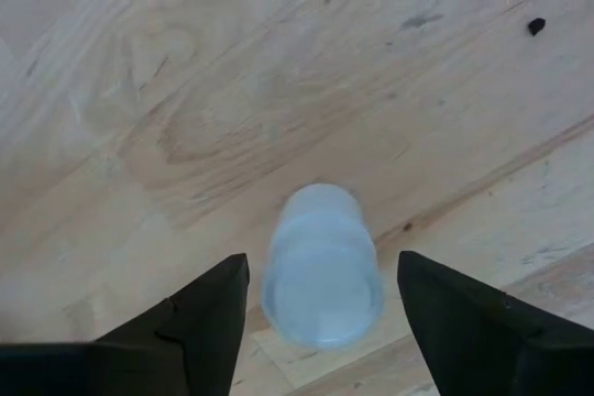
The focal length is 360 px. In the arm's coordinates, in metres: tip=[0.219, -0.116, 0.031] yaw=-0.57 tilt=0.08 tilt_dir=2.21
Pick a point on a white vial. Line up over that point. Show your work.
White vial: pixel (320, 264)
Where the gripper would land: (324, 263)
Error right in the image ≈ -0.002 m
Error up in the image ≈ 0.006 m
Image right, in the arm's axes = (cos(yaw), sin(yaw)) = (cos(-0.57), sin(-0.57)) = (0.842, -0.540)
Image up, in the arm's axes = (-sin(yaw), cos(yaw)) = (0.540, 0.842)
Move = error right × image right + error up × image up = -0.002 × (0.842, -0.540) + 0.006 × (0.540, 0.842) = (0.002, 0.006) m
New position = tip + move = (0.219, -0.116) + (0.002, 0.006) = (0.221, -0.110) m
Length of the move = √(0.002² + 0.006²) = 0.006 m
Lined up to begin with (within 0.02 m)? 0.006 < 0.02, so yes
